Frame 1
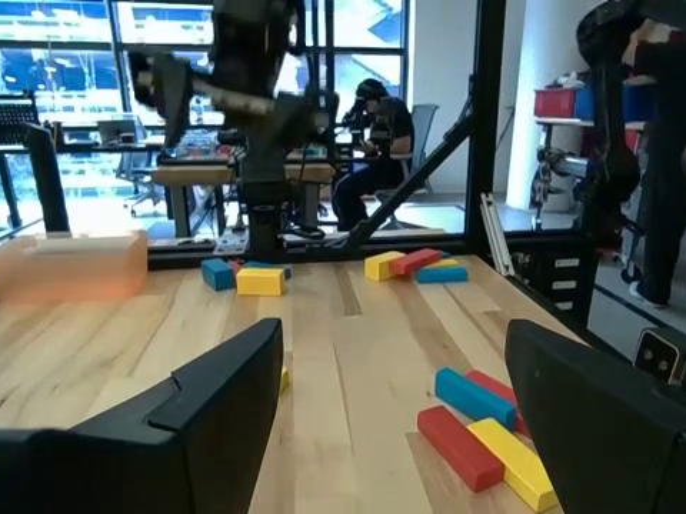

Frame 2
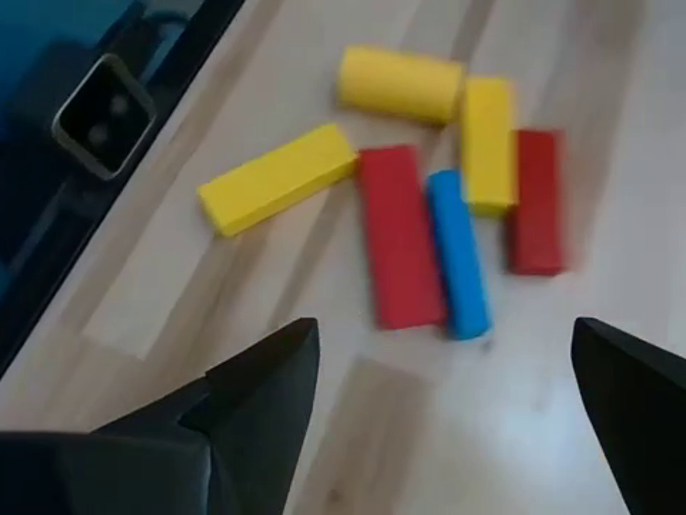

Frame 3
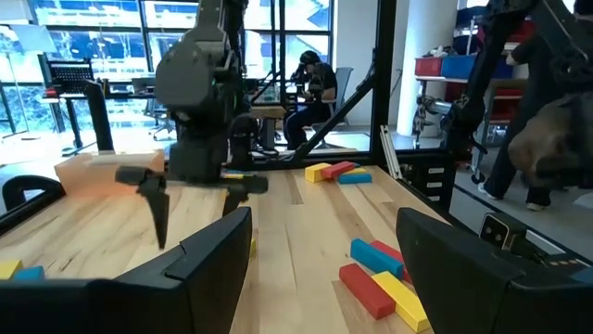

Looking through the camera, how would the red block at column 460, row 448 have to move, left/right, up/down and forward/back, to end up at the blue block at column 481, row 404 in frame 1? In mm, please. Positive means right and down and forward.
[+26, -17, +45]
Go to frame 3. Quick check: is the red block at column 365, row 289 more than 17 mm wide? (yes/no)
Yes.
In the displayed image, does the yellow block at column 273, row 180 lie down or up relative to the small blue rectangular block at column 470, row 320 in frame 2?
up
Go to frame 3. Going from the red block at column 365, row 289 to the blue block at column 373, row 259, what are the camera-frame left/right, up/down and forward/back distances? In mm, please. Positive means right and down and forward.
[+21, -18, +48]
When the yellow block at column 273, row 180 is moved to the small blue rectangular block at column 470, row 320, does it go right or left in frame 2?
right
